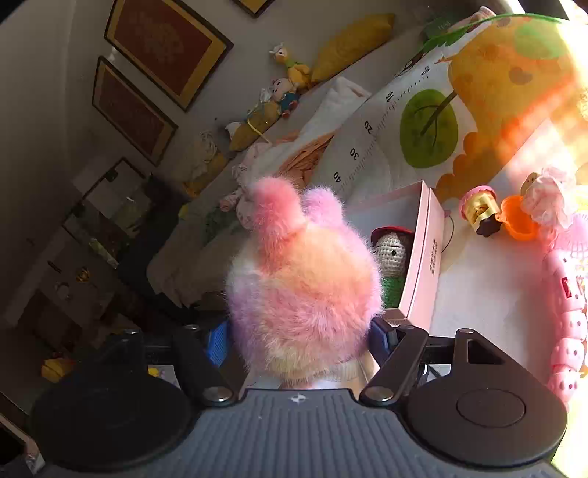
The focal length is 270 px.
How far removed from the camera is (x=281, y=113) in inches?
47.39

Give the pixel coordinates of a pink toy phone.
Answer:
[570,313]

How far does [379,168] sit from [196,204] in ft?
6.02

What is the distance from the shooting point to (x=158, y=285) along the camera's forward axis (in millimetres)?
2048

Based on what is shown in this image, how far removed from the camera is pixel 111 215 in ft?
7.72

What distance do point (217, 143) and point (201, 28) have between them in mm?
812

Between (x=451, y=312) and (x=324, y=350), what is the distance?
0.22m

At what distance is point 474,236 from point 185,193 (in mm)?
2589

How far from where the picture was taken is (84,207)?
2155 mm

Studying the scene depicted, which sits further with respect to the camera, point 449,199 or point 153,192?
point 153,192

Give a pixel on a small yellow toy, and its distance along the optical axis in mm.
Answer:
(478, 213), 271 mm

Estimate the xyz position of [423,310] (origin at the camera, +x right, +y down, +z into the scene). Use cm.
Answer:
(12.9, 6.4, 25.8)

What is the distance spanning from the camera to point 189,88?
1.48m

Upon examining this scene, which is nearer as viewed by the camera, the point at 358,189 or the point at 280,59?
the point at 358,189

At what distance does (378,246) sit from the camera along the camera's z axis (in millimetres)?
320

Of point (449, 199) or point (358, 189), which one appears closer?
point (449, 199)

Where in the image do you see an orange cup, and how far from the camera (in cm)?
(518,219), 22.7 cm

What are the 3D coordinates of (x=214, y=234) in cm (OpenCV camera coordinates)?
(-54.3, -9.2, 169.3)

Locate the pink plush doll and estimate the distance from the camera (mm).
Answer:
(303, 287), 98 mm

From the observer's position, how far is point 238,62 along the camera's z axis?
1.25m

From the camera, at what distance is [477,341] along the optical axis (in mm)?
73
